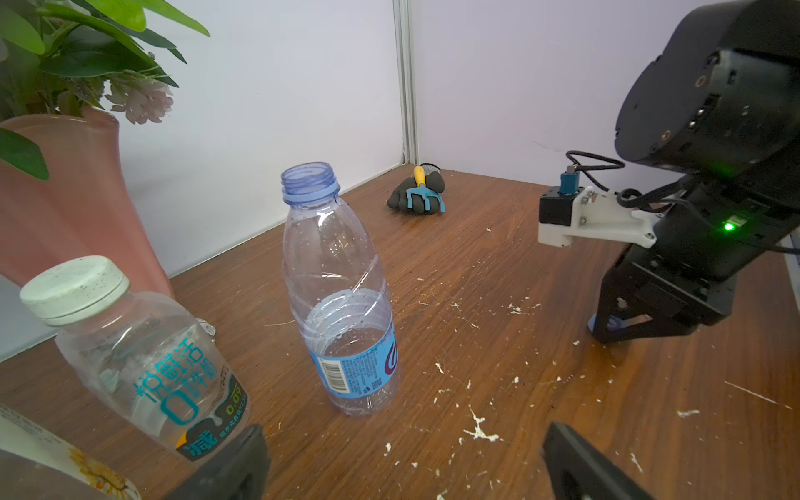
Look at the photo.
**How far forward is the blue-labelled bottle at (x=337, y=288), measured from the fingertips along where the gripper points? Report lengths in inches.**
Roughly 3.5 inches.

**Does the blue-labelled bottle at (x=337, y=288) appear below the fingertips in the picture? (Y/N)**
N.

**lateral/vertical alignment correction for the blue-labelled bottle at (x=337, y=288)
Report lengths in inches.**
Jog 1.5 inches left and 0.0 inches up.

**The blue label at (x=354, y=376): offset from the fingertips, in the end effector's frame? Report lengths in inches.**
In the tool frame, the offset from the fingertips to the blue label at (x=354, y=376) is 1.4 inches left, 2.8 inches down and 3.6 inches forward.

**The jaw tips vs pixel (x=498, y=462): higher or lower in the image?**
In the image, the jaw tips appear higher than pixel (x=498, y=462).

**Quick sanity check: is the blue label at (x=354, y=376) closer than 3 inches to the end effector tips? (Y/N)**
N

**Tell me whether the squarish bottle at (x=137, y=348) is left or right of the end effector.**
It's left for the squarish bottle at (x=137, y=348).

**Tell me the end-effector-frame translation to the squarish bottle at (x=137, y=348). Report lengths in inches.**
The gripper should go 6.4 inches left, 1.1 inches down and 2.9 inches forward.

